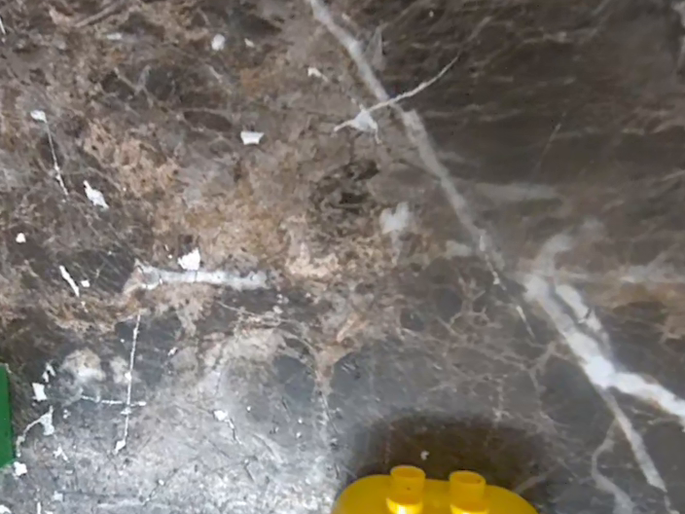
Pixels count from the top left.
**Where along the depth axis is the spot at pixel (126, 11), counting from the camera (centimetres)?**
Depth: 19.1 cm.

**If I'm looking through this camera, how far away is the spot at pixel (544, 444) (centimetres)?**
It's about 18.5 cm away.

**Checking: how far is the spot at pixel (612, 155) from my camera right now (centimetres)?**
17.7 cm from the camera.

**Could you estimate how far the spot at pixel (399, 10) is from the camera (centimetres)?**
It's about 18.1 cm away.

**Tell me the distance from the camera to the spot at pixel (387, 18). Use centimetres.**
Approximately 18.2 cm.

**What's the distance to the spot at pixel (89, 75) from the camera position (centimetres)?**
Roughly 19.4 cm.

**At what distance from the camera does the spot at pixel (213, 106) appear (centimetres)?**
19.0 cm.

